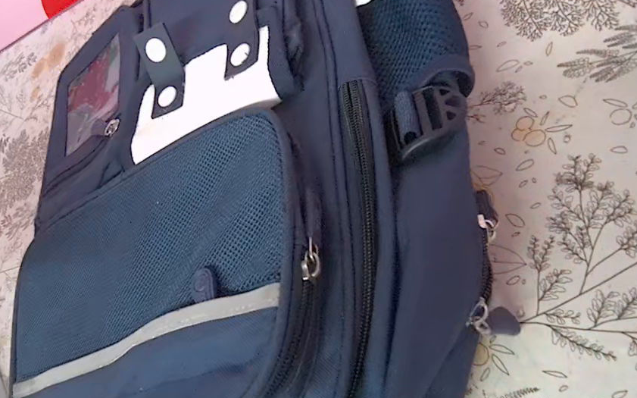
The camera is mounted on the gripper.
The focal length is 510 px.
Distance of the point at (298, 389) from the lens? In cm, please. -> 20.0 centimetres
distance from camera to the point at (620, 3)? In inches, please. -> 11.0 inches
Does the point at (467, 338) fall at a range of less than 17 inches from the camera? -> yes
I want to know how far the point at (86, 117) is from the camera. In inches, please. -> 16.2 inches
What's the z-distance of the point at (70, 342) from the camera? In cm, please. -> 29.3 centimetres
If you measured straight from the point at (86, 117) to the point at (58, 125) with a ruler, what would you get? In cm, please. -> 5.2 centimetres
